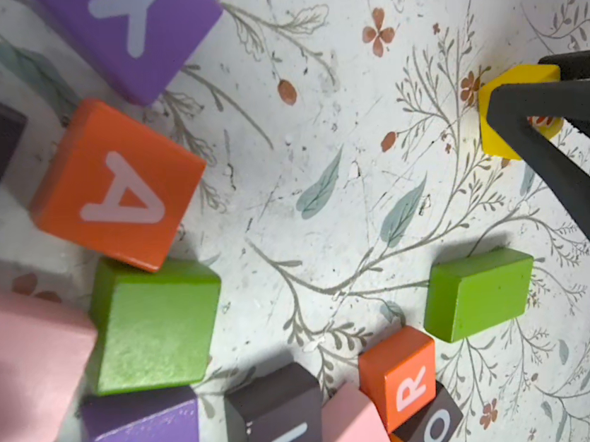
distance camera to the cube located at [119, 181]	107 mm
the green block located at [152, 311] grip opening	30 mm
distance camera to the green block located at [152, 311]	119 mm
